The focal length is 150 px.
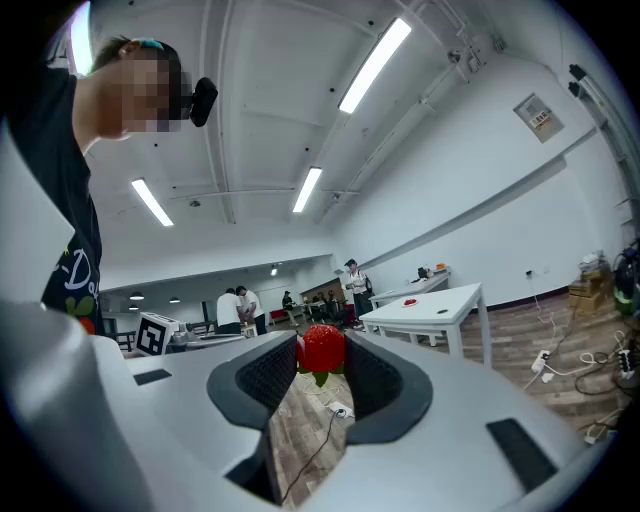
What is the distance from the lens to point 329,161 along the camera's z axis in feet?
8.91

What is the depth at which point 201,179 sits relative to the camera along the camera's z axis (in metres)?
2.36

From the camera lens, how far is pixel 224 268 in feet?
11.38

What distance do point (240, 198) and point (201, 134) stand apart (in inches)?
66.25

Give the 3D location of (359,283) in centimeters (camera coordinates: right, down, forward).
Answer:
(88.8, 65.7, 331.7)

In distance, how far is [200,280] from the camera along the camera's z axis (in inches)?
199.75

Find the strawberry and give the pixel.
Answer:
[323,348]

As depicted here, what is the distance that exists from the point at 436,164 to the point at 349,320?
409.0 cm

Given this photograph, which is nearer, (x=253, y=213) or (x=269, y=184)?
(x=269, y=184)

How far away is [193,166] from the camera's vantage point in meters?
2.02

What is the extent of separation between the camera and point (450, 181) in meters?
1.68

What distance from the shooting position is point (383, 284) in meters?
3.51

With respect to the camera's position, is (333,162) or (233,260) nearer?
(333,162)

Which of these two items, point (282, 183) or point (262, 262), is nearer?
point (282, 183)

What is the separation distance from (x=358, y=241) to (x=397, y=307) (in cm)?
291.5

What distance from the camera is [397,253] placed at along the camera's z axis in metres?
3.01

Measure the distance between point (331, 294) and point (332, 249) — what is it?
1.44 meters

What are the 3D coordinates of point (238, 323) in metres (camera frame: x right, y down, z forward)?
(-1.728, 1.463, 2.811)
